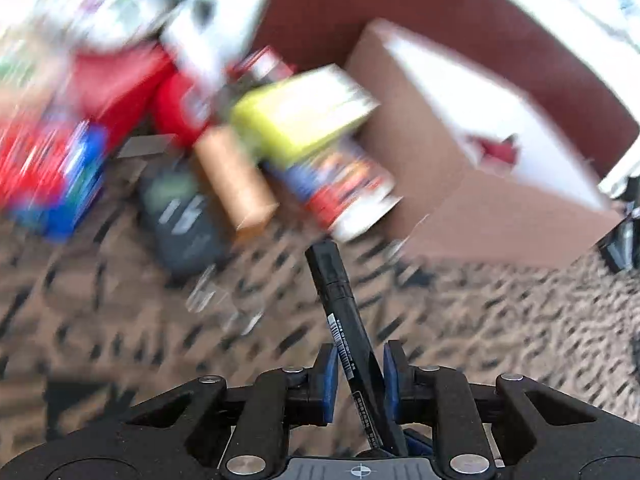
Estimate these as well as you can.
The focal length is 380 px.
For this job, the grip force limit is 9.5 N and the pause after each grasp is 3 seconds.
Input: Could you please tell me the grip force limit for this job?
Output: 9.5 N
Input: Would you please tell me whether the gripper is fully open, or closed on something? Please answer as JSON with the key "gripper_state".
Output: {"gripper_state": "closed on something"}
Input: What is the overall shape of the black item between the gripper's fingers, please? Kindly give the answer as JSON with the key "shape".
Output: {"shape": "long, thin cylinder"}
Input: In this image, which is closer: the brown cardboard box @ column 470, row 156 or the printed packet @ column 342, row 182? Format: JSON
Output: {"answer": "brown cardboard box"}
Input: narrower than 6 cm, the tan carton @ column 236, row 182? Format: JSON
Output: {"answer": true}
Input: Using depth, how far is the printed packet @ column 342, row 182 from the yellow box @ column 302, row 116? Use cm. A rough figure will do. Format: JSON
Output: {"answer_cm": 6}
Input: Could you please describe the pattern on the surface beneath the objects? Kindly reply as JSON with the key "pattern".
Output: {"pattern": "dark irregular marks on a brown background"}
